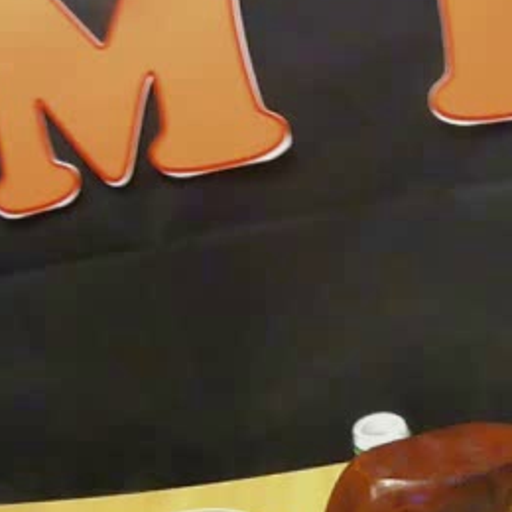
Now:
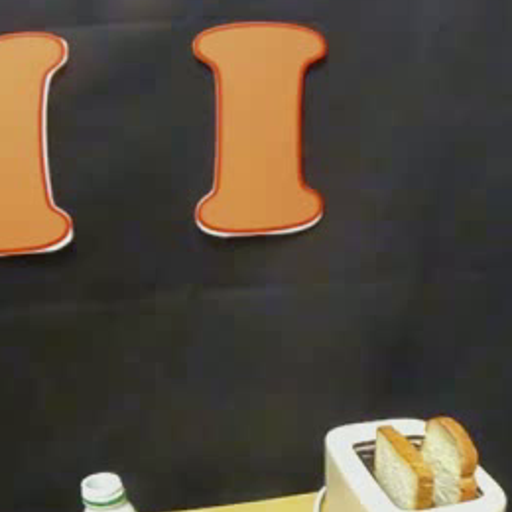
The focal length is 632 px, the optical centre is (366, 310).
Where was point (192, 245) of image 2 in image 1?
[430, 138]
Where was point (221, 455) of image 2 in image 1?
[486, 379]
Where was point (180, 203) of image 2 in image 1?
[409, 93]
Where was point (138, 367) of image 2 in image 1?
[384, 285]
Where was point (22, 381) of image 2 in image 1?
[249, 313]
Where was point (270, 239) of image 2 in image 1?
out of view
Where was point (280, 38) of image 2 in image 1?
out of view
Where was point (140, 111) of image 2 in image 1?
out of view
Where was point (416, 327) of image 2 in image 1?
out of view
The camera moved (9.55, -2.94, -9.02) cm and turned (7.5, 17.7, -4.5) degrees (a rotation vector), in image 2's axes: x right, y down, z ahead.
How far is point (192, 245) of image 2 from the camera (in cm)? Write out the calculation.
In image 1: (430, 138)
Lens distortion: too large to triangulate
Depth by eye: about 76.0 cm
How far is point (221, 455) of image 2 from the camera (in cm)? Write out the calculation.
In image 1: (486, 379)
Lens distortion: too large to triangulate
Depth by eye: about 84.6 cm
